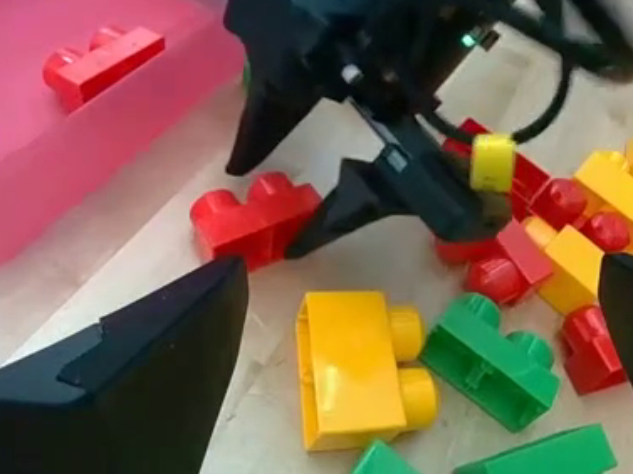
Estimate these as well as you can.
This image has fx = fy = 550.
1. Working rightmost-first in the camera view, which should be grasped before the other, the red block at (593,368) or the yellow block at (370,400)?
the red block
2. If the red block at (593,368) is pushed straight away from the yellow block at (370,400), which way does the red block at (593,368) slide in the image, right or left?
right
